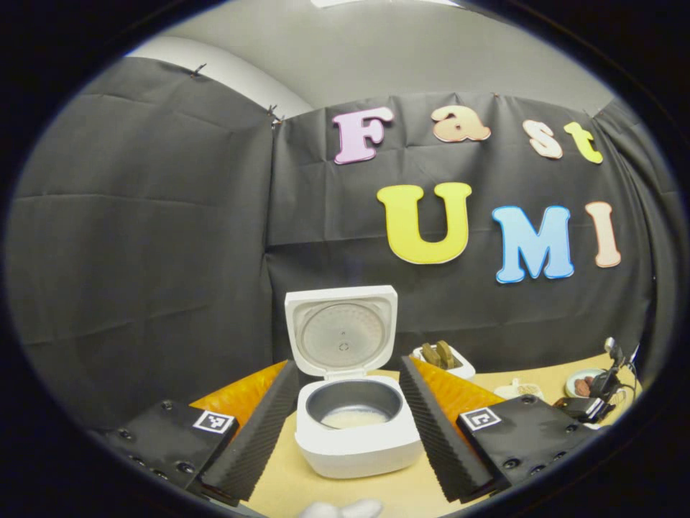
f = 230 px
The open rice cooker at (355, 432) appears at a camera distance of 0.313 m.
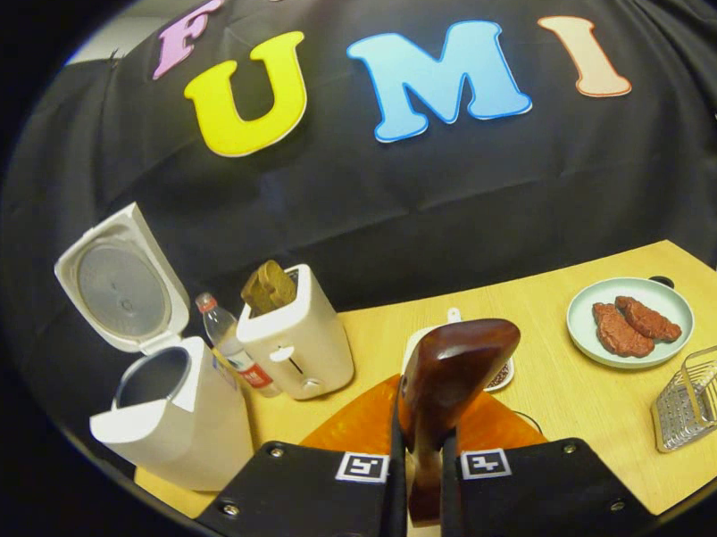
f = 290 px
The wooden spoon at (454, 375) appears at a camera distance of 0.066 m.
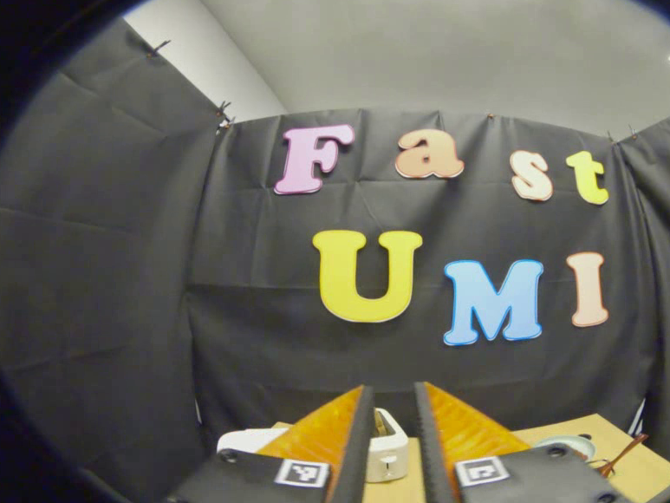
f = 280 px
The spot at pixel (604, 382) appears at a camera distance of 0.574 m.
